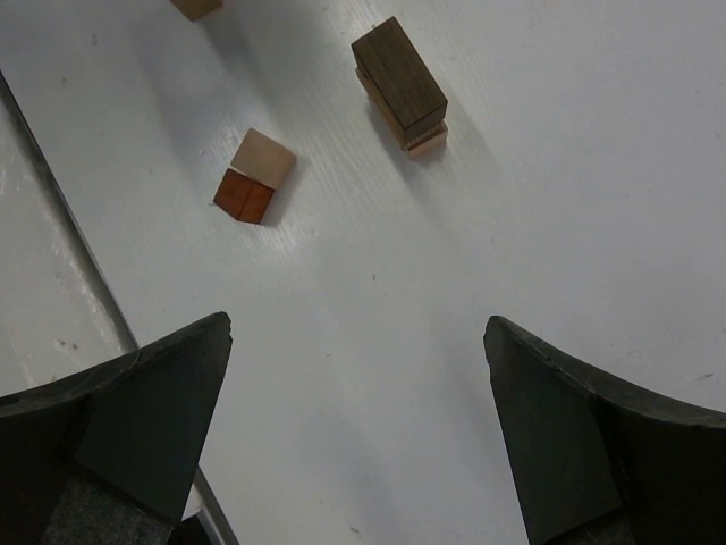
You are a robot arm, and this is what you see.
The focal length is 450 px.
Q: which way to slide the tan block at (261,158) so it lines up with the gripper, left or right in the photo?
A: Right.
Q: Does the tan block at (261,158) appear to the left or to the right of the dark brown block at (387,57) in the frame?
A: Left.
Q: Along the gripper's pointing axis, does a displacement of 0.074 m leave the fingertips short of the plane level with the tan block at (261,158)? Reply YES or NO.
A: YES.
Q: Toward the tan block at (261,158), does the dark brown block at (387,57) need to move up or down in the image?
A: Down.
